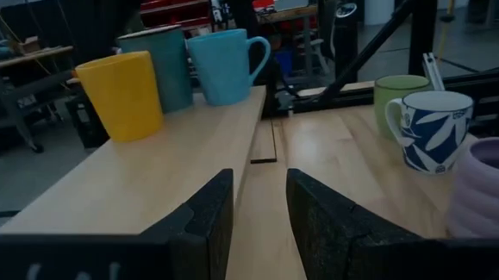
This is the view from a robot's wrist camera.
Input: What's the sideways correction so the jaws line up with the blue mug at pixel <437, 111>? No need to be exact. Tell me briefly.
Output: From here, 10 in right.
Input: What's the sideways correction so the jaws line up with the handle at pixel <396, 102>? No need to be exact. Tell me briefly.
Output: From here, 9 in right.
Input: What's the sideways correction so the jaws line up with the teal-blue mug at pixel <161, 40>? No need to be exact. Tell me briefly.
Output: From here, 5 in left.
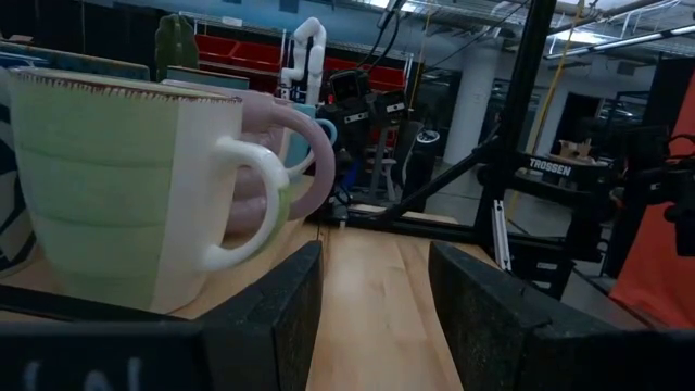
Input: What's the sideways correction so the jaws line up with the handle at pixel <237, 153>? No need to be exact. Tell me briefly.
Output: From here, 2 in left.
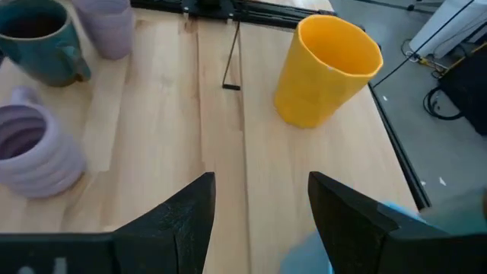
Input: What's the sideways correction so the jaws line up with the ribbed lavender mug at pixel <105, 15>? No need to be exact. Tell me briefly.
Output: From here, 9 in left.
